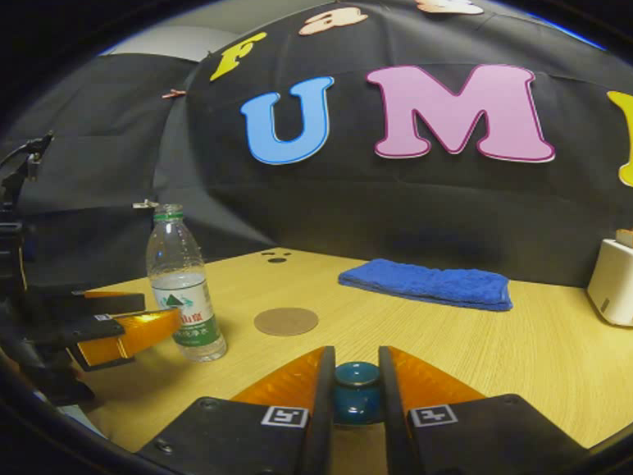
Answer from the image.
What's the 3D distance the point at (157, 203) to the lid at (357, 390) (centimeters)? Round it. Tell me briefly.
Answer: Straight-line distance, the point at (157, 203) to the lid at (357, 390): 100 cm.
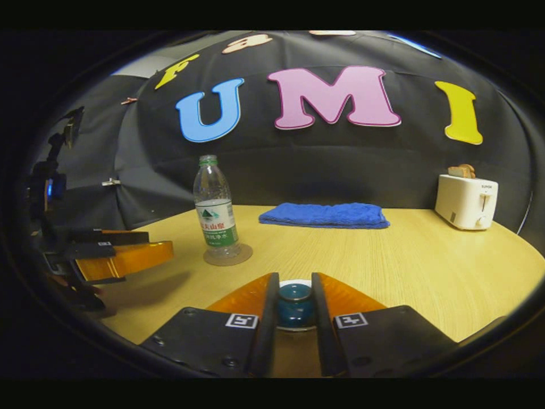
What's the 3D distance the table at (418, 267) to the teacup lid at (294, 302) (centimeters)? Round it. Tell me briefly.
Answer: Straight-line distance, the table at (418, 267) to the teacup lid at (294, 302): 23 cm.
